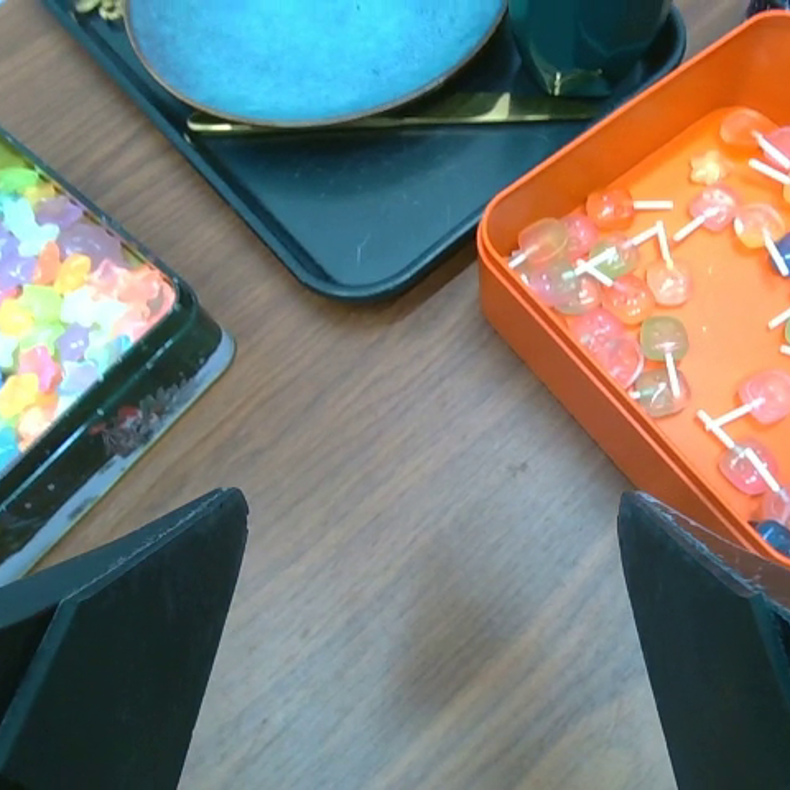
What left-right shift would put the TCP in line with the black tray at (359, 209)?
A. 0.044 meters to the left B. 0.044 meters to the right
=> A
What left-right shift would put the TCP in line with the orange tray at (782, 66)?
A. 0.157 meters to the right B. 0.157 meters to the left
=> A
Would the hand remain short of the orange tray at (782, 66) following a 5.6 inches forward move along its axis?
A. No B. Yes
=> B
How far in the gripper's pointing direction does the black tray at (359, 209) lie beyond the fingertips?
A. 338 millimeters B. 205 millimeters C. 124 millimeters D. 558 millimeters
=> B
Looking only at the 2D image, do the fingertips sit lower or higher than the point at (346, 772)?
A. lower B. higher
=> B
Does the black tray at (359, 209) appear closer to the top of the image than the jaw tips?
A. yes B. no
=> A
